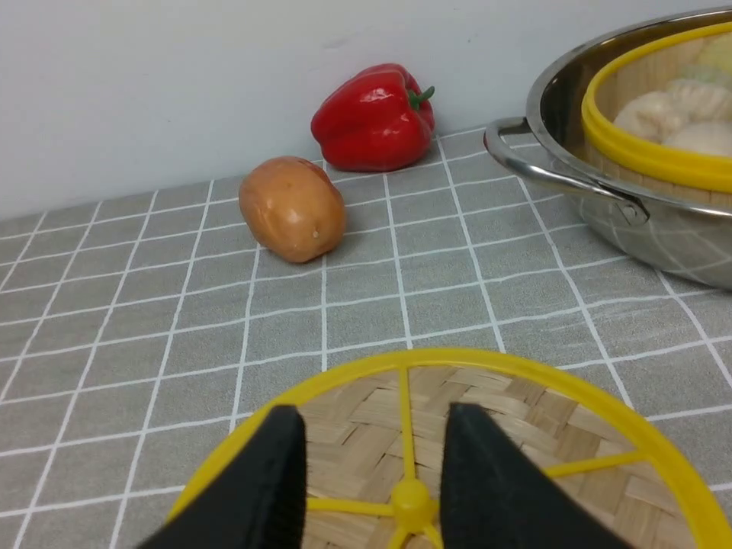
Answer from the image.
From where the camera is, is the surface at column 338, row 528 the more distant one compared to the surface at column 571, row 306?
no
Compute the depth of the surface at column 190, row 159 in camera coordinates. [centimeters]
52.3
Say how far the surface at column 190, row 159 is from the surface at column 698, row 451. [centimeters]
39.6
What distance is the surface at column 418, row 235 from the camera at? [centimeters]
42.0
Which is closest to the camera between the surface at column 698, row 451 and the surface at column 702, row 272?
surface at column 698, row 451
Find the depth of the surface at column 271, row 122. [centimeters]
51.3
